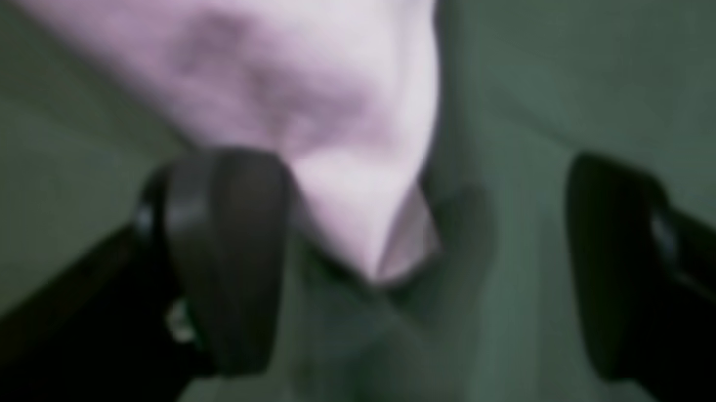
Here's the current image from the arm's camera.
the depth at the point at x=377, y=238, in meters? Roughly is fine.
roughly 0.12 meters
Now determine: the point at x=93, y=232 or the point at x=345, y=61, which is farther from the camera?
the point at x=93, y=232
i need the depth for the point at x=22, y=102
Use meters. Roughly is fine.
roughly 0.15 meters
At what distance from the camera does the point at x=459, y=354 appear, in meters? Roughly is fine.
roughly 0.15 meters
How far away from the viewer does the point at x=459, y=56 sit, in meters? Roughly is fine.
roughly 0.13 meters
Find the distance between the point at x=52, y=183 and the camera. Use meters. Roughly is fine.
roughly 0.15 meters
